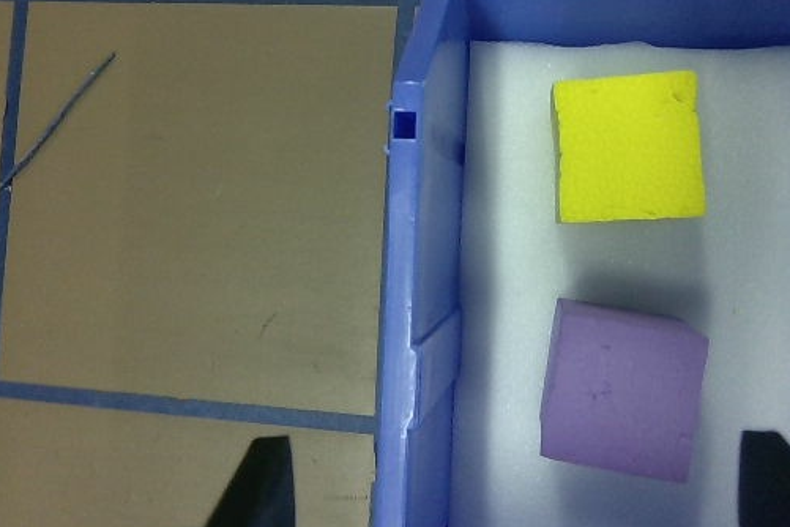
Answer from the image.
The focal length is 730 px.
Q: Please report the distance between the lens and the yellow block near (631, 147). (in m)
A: Approximately 0.294 m.
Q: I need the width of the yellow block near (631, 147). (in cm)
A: About 5.7 cm.
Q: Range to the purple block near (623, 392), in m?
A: It's roughly 0.291 m from the lens.
